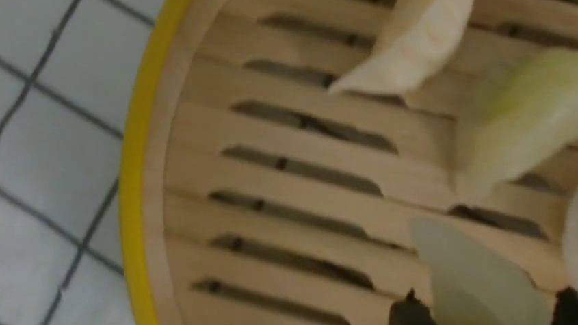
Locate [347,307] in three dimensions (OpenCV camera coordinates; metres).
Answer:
(0.018, 0.046, 0.196)

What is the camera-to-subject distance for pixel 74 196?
0.230 metres

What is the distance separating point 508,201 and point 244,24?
0.334 feet

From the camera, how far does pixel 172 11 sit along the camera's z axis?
16.7 cm

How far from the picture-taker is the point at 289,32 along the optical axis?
0.683ft

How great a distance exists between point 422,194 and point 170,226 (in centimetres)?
8.2

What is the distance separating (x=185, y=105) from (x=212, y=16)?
30mm

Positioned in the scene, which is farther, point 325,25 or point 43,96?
point 43,96

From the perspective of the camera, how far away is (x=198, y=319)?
0.195m

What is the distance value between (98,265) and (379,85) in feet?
0.398

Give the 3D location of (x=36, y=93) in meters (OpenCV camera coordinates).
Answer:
(-0.097, -0.027, 0.235)

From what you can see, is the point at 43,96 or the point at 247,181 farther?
the point at 43,96

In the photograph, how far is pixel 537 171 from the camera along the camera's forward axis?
0.201m

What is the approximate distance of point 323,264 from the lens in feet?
0.657

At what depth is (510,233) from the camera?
199mm

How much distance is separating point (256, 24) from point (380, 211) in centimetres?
7.4

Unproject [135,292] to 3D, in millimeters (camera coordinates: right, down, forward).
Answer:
(-41, 34, 161)

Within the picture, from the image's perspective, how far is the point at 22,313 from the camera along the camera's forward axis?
0.226 meters

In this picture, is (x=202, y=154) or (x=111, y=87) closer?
(x=202, y=154)

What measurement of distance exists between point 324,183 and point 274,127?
0.081ft

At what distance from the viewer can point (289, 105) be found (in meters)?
0.206
